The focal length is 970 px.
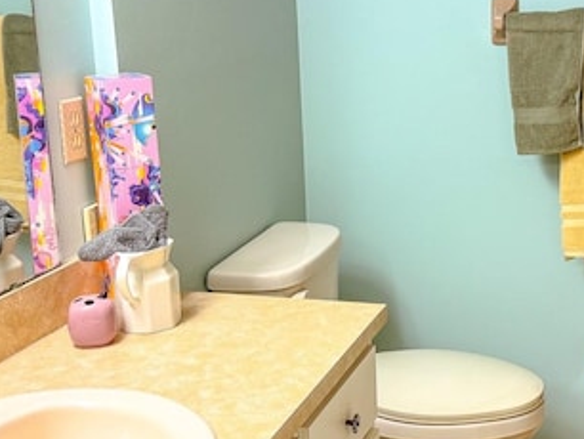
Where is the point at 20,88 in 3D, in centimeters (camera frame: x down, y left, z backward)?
(-22, 45, -165)

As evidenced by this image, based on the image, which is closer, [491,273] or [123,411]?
[123,411]

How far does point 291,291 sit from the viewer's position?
7.11 feet

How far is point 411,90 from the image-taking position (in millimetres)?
2606

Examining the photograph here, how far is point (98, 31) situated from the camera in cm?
184

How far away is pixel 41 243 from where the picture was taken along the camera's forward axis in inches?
67.3

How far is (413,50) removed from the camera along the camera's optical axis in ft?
8.46

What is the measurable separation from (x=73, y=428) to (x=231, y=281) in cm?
76

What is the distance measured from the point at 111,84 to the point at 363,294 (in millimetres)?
1274

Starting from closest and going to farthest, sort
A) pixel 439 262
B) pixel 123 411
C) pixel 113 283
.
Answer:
pixel 123 411 → pixel 113 283 → pixel 439 262

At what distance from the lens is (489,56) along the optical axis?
2.50 m

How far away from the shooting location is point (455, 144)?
260cm

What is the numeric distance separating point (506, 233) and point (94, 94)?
1.30m

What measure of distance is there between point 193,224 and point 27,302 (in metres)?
0.54

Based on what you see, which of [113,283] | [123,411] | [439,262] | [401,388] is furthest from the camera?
[439,262]

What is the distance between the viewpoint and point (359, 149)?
106 inches

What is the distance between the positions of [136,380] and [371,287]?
1382mm

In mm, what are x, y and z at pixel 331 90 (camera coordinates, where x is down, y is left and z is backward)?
(-360, -110, -2691)

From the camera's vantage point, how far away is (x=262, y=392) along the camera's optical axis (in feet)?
4.66

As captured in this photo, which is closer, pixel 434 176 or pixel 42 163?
pixel 42 163

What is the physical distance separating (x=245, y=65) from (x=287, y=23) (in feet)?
1.00

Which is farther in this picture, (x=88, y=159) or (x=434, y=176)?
(x=434, y=176)

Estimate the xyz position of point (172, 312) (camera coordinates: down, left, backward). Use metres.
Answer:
(0.16, 0.20, -1.70)
